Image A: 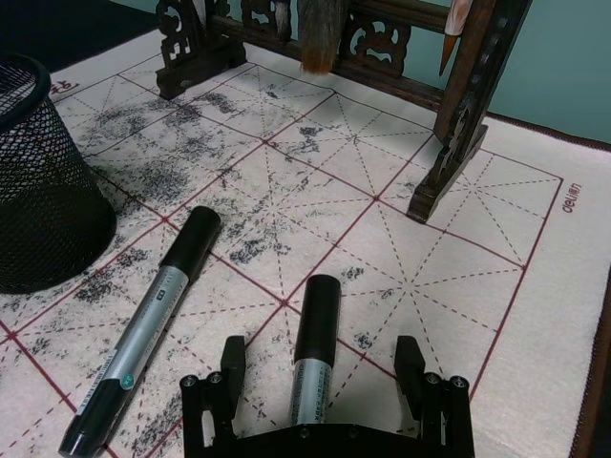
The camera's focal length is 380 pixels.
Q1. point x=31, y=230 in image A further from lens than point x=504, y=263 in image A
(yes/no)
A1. no

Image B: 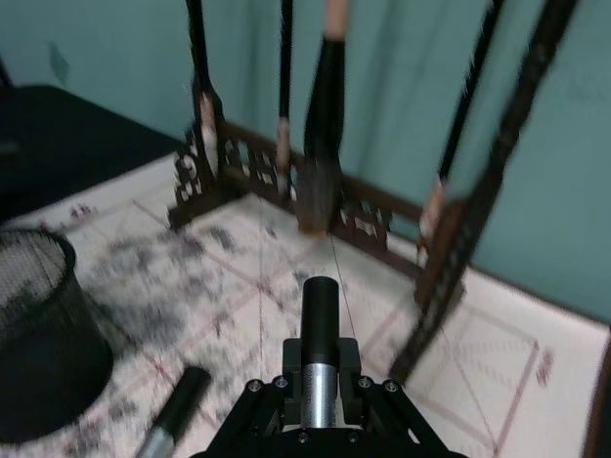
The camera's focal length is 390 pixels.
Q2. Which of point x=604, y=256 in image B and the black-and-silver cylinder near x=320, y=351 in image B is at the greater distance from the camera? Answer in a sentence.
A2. Of point x=604, y=256 in image B and the black-and-silver cylinder near x=320, y=351 in image B, the more remote from the camera is point x=604, y=256 in image B.

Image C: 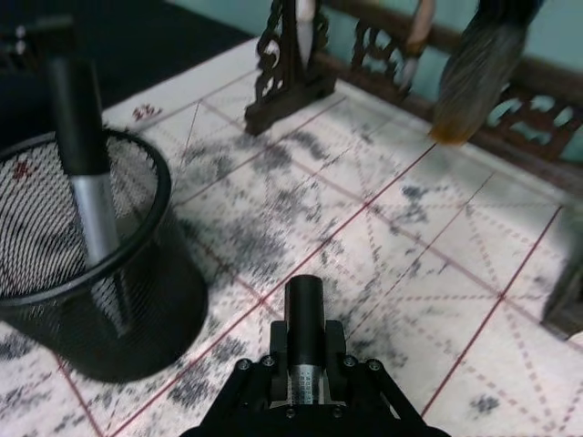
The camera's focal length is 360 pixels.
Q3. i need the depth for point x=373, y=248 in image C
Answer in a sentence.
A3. The photo places point x=373, y=248 in image C at a depth of 22.8 cm.

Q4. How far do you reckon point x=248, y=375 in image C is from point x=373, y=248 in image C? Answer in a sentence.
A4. A string stretched from point x=248, y=375 in image C to point x=373, y=248 in image C would measure 12.0 cm.

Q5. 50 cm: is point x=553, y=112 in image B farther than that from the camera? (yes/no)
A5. no

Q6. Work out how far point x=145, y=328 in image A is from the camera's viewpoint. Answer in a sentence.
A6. Relative to the camera, point x=145, y=328 in image A sits at a depth of 17.6 cm.

